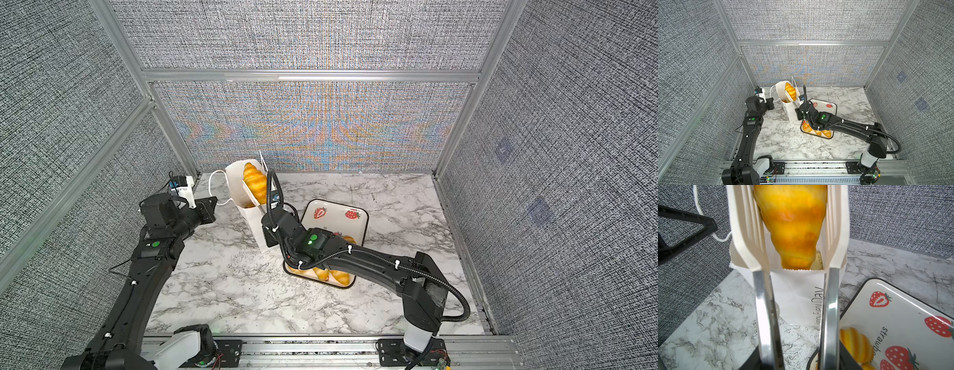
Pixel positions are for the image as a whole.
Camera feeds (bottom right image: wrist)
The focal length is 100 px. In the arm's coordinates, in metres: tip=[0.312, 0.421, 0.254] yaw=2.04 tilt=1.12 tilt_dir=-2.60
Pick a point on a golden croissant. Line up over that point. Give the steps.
Golden croissant: at (792, 229)
Where the gripper would land: (814, 349)
Error right in the image ≈ 0.002 m
Error up in the image ≈ 0.064 m
Image right, in the arm's axes = (cos(yaw), sin(yaw)) = (cos(2.04), sin(2.04)) = (-0.452, 0.892)
Image up, in the arm's axes = (-sin(yaw), cos(yaw)) = (-0.892, -0.452)
Move = error right · image right + error up · image up = 0.002 · (-0.452, 0.892) + 0.064 · (-0.892, -0.452) = (-0.058, -0.027) m
New position = tip + move = (0.312, 0.421) + (-0.058, -0.027) = (0.254, 0.394) m
Distance to move = √((-0.058)² + (-0.027)²) = 0.064 m
Lined up already (within 0.02 m)? 0.064 ≥ 0.02, so no
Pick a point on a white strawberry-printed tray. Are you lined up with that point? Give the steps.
White strawberry-printed tray: at (906, 313)
Where the gripper would land: (814, 349)
Error right in the image ≈ 0.266 m
Error up in the image ≈ 0.074 m
Image right, in the arm's axes = (cos(yaw), sin(yaw)) = (cos(2.04), sin(2.04)) = (-0.452, 0.892)
Image up, in the arm's axes = (-sin(yaw), cos(yaw)) = (-0.892, -0.452)
Move = error right · image right + error up · image up = 0.266 · (-0.452, 0.892) + 0.074 · (-0.892, -0.452) = (-0.186, 0.204) m
New position = tip + move = (0.312, 0.421) + (-0.186, 0.204) = (0.126, 0.625) m
Distance to move = √((-0.186)² + 0.204²) = 0.276 m
Lined up (within 0.02 m)? 0.276 ≥ 0.02, so no
